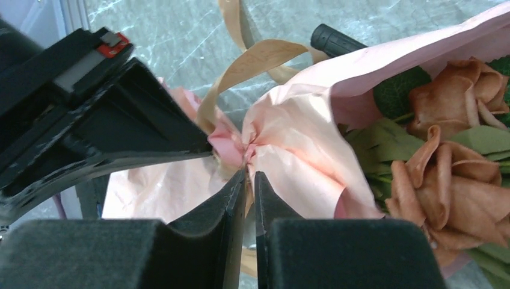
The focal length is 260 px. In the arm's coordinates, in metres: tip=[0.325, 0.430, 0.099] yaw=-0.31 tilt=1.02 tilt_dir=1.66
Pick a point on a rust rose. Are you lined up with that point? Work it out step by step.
Rust rose: pixel (459, 99)
Going straight down, the gripper lands at: (274, 172)
Offset right in the picture ≈ 0.102 m
Offset up in the picture ≈ 0.043 m
Picture right, in the arm's axes = (cos(yaw), sin(yaw)) = (cos(-0.31), sin(-0.31)) = (0.952, -0.305)
Picture up, in the arm's axes = (-sin(yaw), cos(yaw)) = (0.305, 0.952)
Move = offset right × picture right + offset up × picture up = 0.102 × (0.952, -0.305) + 0.043 × (0.305, 0.952) = (0.110, 0.010) m
New position = tip + move = (0.325, 0.430) + (0.110, 0.010) = (0.435, 0.440) m
Distance to move = √(0.110² + 0.010²) = 0.110 m
Lined up (within 0.02 m)? 0.110 ≥ 0.02, so no
